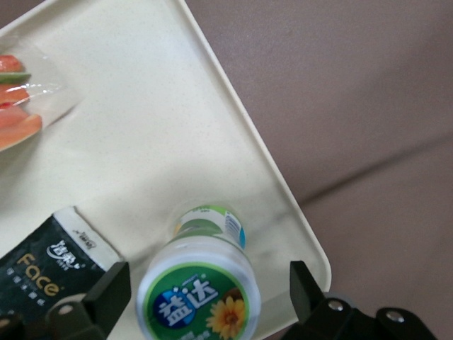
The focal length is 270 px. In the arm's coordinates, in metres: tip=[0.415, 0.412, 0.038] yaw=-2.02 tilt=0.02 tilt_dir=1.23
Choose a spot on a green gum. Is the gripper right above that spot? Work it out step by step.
Green gum: at (199, 304)
Where the gripper would land: (212, 264)
Offset right in the picture: about -0.003 m
Offset up in the picture: about 0.001 m
Picture right, in the arm's axes = (cos(yaw), sin(yaw)) = (cos(-2.02), sin(-2.02)) = (-0.434, -0.901)
Picture up, in the arm's axes = (-sin(yaw), cos(yaw)) = (0.901, -0.434)
Move = offset right * picture right + offset up * picture up = -0.003 * (-0.434, -0.901) + 0.001 * (0.901, -0.434) = (0.002, 0.002) m
New position = tip + move = (0.415, 0.412) + (0.002, 0.002) = (0.417, 0.414) m
Length of the move = sqrt(0.002^2 + 0.002^2) = 0.003 m
Lined up (within 0.02 m)? 0.003 < 0.02, so yes
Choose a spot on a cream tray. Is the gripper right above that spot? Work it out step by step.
Cream tray: at (141, 134)
Where the gripper would land: (212, 264)
Offset right in the picture: about -0.050 m
Offset up in the picture: about 0.075 m
Picture right, in the arm's axes = (cos(yaw), sin(yaw)) = (cos(-2.02), sin(-2.02)) = (-0.434, -0.901)
Picture up, in the arm's axes = (-sin(yaw), cos(yaw)) = (0.901, -0.434)
Move = offset right * picture right + offset up * picture up = -0.050 * (-0.434, -0.901) + 0.075 * (0.901, -0.434) = (0.089, 0.013) m
New position = tip + move = (0.415, 0.412) + (0.089, 0.013) = (0.504, 0.425) m
Length of the move = sqrt(0.089^2 + 0.013^2) = 0.090 m
Lined up (within 0.02 m)? 0.090 >= 0.02, so no
